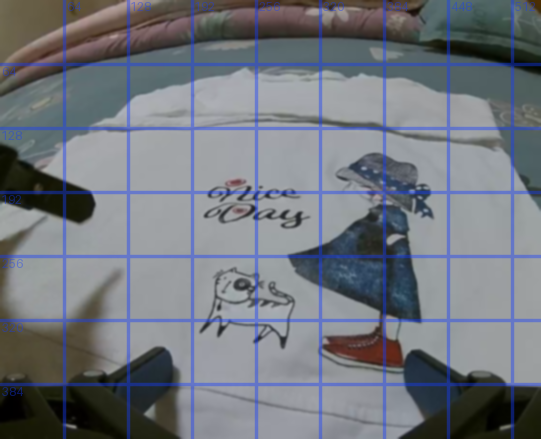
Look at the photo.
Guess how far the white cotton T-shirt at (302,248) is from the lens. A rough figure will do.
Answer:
19 cm
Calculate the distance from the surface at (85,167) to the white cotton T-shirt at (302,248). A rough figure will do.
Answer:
23 cm
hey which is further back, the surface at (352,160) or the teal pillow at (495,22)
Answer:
the teal pillow at (495,22)
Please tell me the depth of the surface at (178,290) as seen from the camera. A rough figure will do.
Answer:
17 cm
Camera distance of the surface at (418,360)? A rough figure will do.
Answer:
11 cm
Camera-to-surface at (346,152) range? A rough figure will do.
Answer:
27 cm
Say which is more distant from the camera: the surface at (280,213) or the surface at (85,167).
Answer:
the surface at (85,167)
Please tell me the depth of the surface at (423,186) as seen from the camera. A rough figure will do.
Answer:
23 cm
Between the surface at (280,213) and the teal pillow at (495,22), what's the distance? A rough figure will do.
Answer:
79 cm
